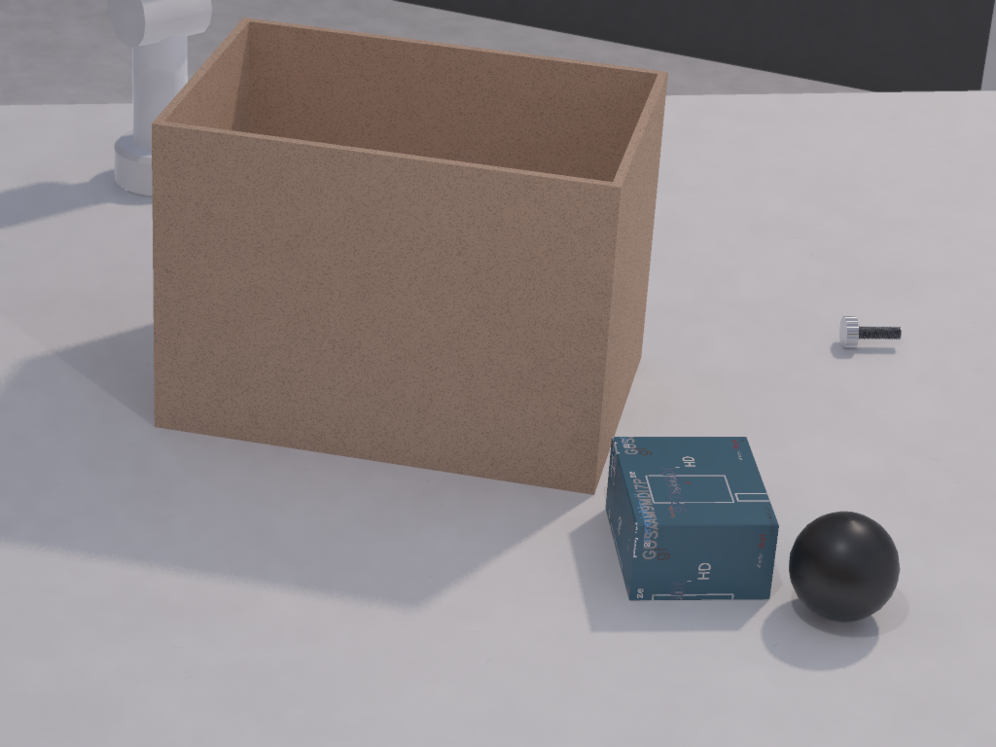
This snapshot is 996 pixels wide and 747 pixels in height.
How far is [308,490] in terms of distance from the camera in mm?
1638

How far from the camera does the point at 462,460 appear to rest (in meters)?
1.662

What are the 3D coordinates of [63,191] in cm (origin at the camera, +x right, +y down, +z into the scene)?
(-34.6, -14.5, 202.0)

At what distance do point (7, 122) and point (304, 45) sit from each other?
0.467 m

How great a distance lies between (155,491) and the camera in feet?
5.337

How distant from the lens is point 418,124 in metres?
1.772

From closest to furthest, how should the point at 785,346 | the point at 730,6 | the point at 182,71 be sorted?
1. the point at 785,346
2. the point at 182,71
3. the point at 730,6

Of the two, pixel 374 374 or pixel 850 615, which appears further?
pixel 374 374

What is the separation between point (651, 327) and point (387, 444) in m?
0.285

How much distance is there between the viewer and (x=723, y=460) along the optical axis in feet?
5.228

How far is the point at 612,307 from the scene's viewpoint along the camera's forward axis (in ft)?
5.241

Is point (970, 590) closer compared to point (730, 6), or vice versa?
point (970, 590)

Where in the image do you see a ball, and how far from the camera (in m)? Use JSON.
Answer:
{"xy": [844, 566], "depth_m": 1.498}

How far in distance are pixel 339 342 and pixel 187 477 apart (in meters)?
0.132

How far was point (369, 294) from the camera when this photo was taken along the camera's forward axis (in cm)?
161.9

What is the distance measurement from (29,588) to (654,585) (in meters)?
0.377

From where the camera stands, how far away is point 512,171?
1.561 metres

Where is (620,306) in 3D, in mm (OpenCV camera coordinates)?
(79, -43, 1641)
